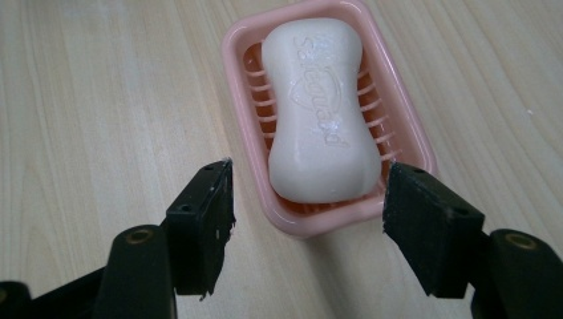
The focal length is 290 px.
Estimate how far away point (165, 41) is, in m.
0.200
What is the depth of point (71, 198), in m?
0.175
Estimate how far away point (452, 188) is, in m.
0.163
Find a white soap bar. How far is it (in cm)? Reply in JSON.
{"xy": [325, 161], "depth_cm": 12.3}
